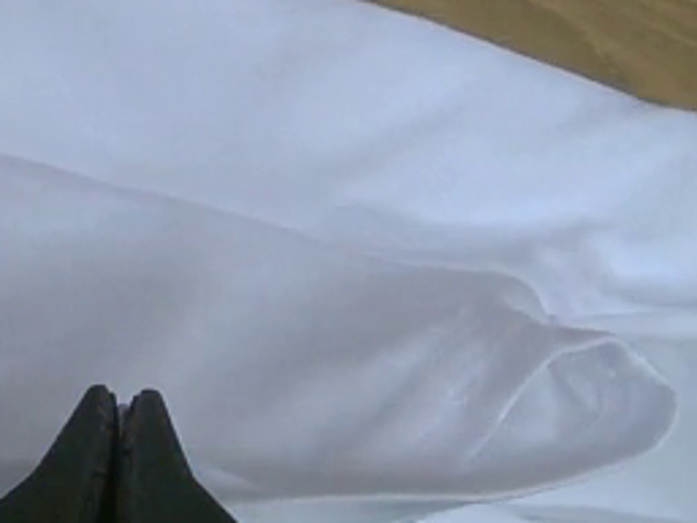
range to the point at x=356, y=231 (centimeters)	28.1
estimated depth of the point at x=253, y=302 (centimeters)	25.9
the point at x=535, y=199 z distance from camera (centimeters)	31.0
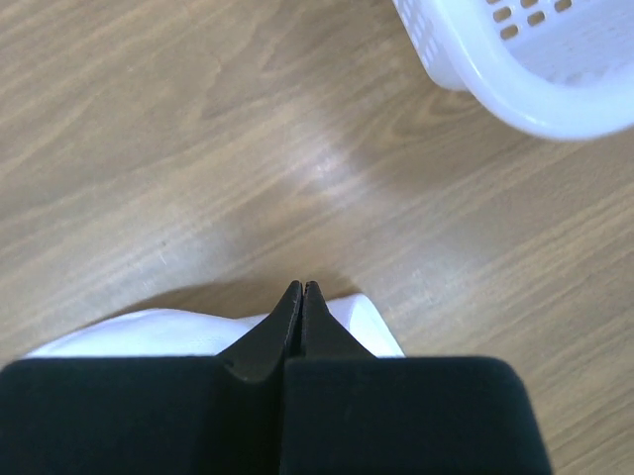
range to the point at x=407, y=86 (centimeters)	20.2
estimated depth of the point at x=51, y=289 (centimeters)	19.7
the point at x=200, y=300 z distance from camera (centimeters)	20.3
